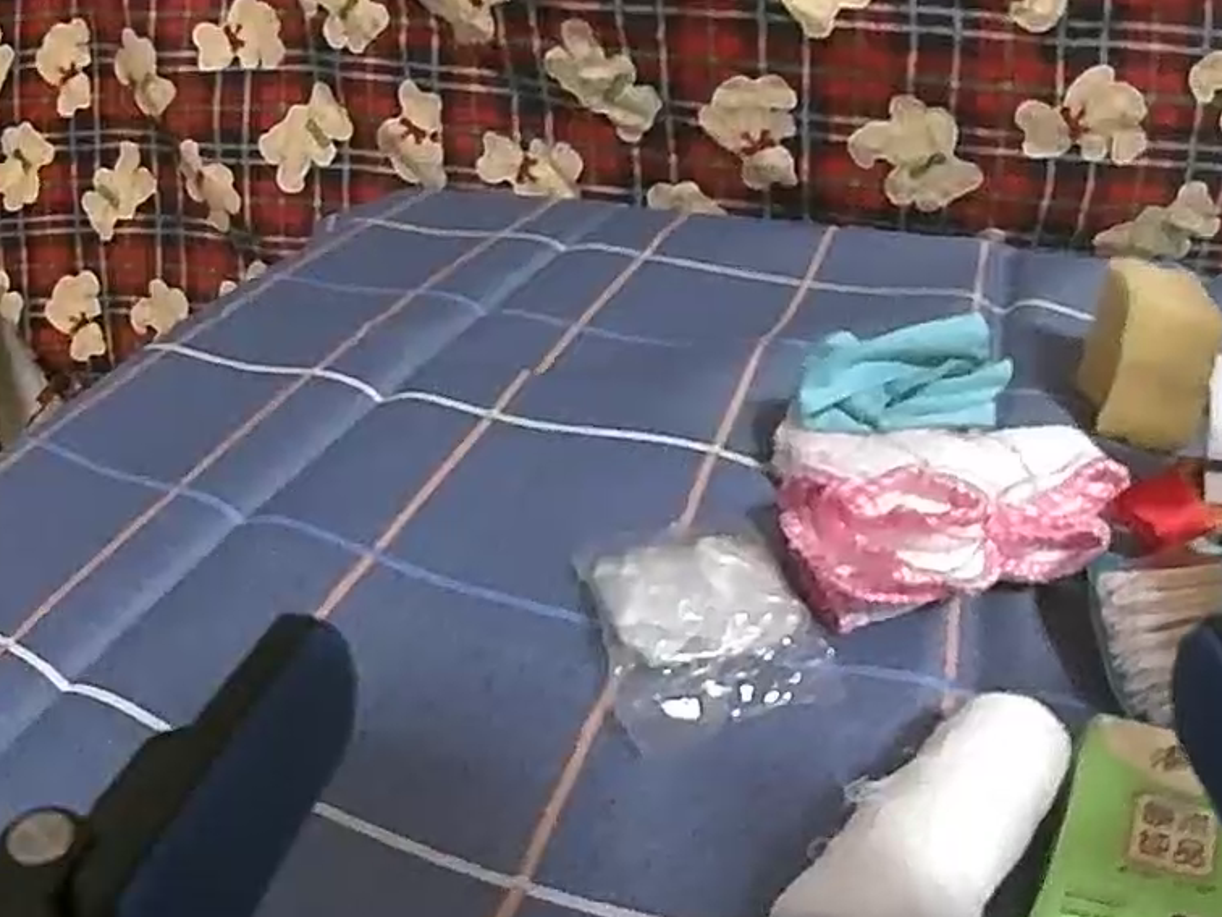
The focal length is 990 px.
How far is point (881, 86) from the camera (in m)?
0.54
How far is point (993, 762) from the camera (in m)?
0.20
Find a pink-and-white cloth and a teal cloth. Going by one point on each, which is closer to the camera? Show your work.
Pink-and-white cloth: pixel (943, 524), depth ≈ 26.2 cm
Teal cloth: pixel (902, 369), depth ≈ 32.8 cm
Comparison: 26.2 < 32.8
Answer: pink-and-white cloth
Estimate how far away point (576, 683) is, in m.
0.25
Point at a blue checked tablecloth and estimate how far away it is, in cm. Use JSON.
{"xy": [272, 532], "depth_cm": 29.1}
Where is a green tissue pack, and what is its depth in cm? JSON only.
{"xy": [1145, 872], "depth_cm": 16.8}
